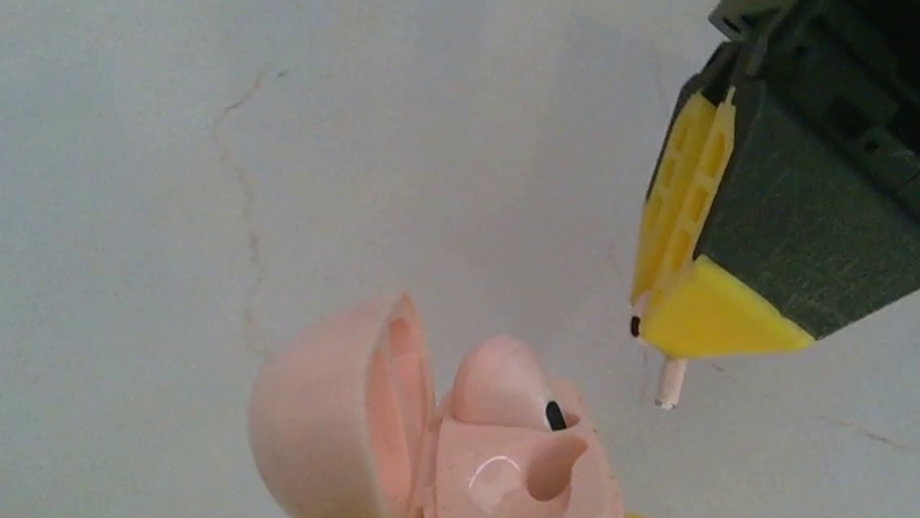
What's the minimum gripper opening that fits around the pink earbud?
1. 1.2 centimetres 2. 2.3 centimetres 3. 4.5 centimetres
1
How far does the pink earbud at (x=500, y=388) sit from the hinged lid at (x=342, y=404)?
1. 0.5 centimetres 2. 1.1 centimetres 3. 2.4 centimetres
3
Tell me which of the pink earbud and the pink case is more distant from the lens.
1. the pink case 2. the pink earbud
2
